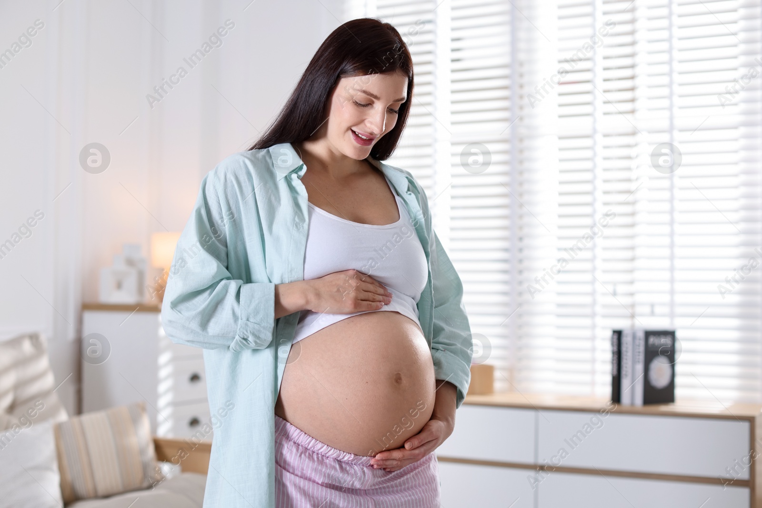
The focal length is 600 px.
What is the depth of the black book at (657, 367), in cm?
205.7
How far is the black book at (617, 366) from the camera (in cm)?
208.0
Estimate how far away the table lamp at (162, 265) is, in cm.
265.4
